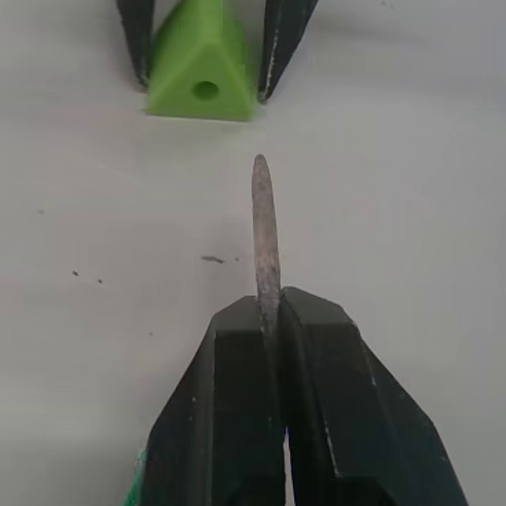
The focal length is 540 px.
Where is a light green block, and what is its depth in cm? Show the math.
Position in the image: (202, 70)
Edges: (154, 41), (244, 46)
Size in pixels = √((244 - 154)² + (46 - 41)²) = 90 px
Real size ≈ 2.5 cm
Distance = focal length · real size / size in pixels = 540 · 2.5 / 90 = 15.0 cm
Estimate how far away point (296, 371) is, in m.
0.07
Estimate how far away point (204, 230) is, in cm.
13.8
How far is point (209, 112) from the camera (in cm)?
15.4
